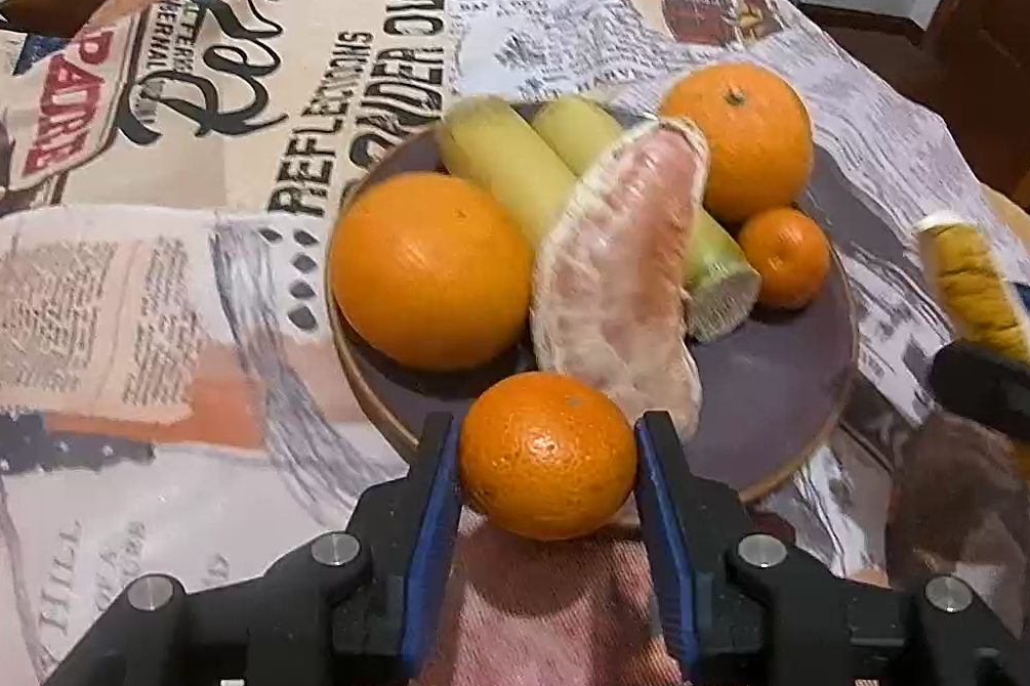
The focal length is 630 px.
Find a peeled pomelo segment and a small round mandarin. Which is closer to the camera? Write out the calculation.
Peeled pomelo segment: pixel (625, 276), depth ≈ 17.7 cm
Small round mandarin: pixel (547, 453), depth ≈ 10.3 cm
Comparison: 10.3 < 17.7
Closer: small round mandarin
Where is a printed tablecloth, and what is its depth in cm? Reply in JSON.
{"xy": [39, 276], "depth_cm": 18.2}
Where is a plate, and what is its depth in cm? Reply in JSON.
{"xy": [786, 395], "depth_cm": 20.3}
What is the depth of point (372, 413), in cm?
18.3
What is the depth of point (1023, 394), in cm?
11.5
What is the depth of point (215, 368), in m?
0.182
